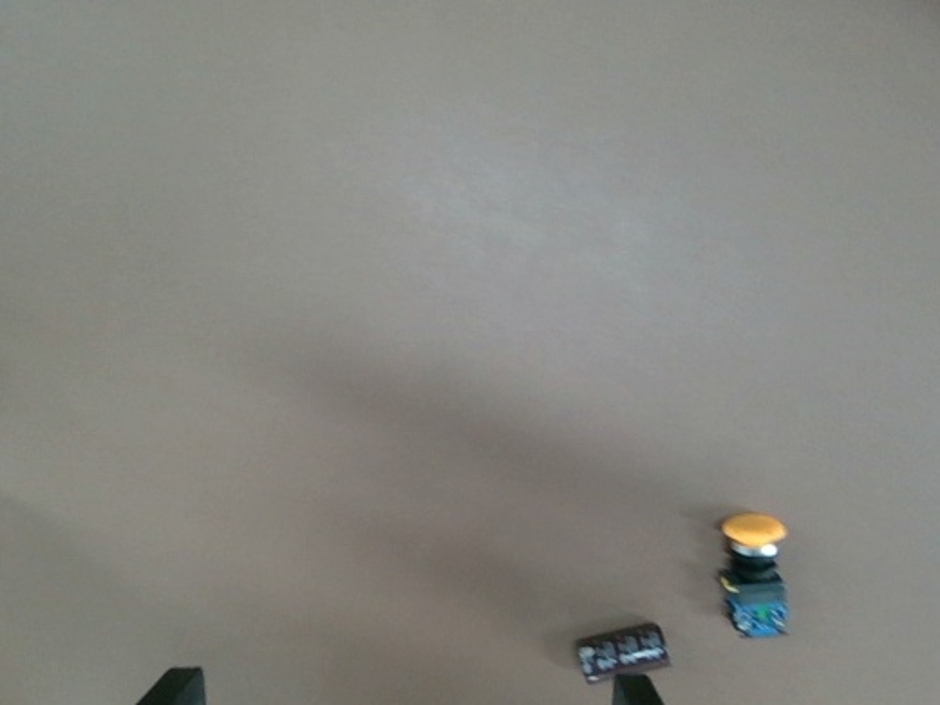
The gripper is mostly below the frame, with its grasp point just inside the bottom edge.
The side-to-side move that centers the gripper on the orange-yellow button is 0.21 m to the right.
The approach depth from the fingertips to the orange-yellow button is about 0.30 m.
